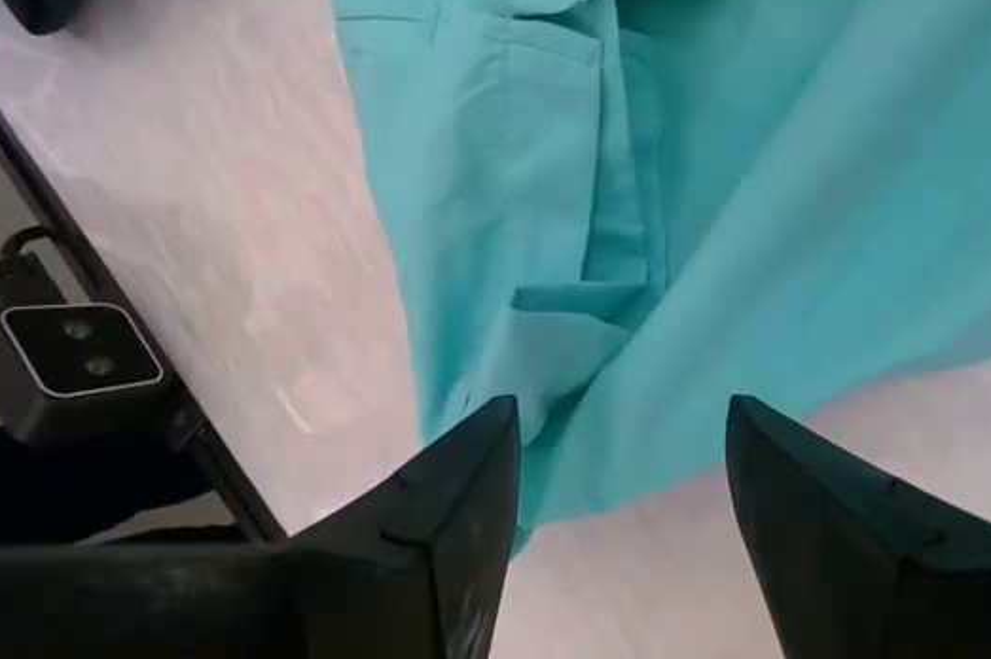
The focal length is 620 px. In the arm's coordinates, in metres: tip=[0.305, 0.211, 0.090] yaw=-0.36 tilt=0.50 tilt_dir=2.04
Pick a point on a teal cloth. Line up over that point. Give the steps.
Teal cloth: pixel (749, 226)
Going straight down, the gripper lands at: (683, 385)
Gap right in the picture ≈ 0.017 m
Gap up in the picture ≈ 0.041 m
Picture right, in the arm's axes = (cos(yaw), sin(yaw)) = (cos(-0.36), sin(-0.36)) = (0.936, -0.352)
Picture up, in the arm's axes = (-sin(yaw), cos(yaw)) = (0.352, 0.936)
Move = gap right · picture right + gap up · picture up = 0.017 · (0.936, -0.352) + 0.041 · (0.352, 0.936) = (0.030, 0.032) m
Target = tip + move = (0.305, 0.211) + (0.030, 0.032) = (0.335, 0.243) m
Distance to move = √(0.030² + 0.032²) = 0.044 m
Lined up before the move (within 0.02 m)? 0.044 ≥ 0.02, so no
